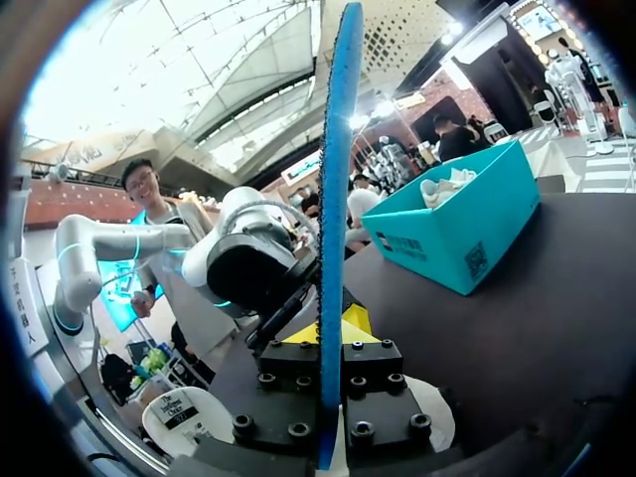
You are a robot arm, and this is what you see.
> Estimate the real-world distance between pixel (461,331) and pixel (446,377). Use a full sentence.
As the crow flies, pixel (461,331) to pixel (446,377) is 0.07 m.
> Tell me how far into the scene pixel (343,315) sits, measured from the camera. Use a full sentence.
The depth of pixel (343,315) is 0.16 m.
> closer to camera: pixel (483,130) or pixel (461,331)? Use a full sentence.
Between pixel (483,130) and pixel (461,331), the one closer to the camera is pixel (461,331).
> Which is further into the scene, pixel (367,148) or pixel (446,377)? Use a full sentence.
Comparing pixel (446,377) and pixel (367,148), the more distant object is pixel (367,148).
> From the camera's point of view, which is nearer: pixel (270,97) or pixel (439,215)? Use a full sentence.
In the comparison between pixel (270,97) and pixel (439,215), the closer to the camera is pixel (439,215).
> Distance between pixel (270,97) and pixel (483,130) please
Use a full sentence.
The 3D distance between pixel (270,97) and pixel (483,130) comes to 5.45 m.
